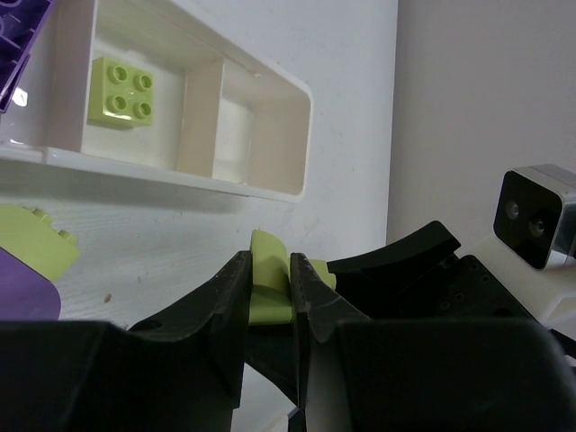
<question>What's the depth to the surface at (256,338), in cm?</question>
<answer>14.9</answer>
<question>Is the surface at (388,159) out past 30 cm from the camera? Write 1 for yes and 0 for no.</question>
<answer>1</answer>
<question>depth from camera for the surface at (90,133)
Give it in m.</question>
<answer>0.204</answer>
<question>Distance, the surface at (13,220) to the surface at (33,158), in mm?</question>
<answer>40</answer>
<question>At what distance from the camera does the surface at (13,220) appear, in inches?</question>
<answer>6.1</answer>
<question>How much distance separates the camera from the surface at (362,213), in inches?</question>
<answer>22.8</answer>
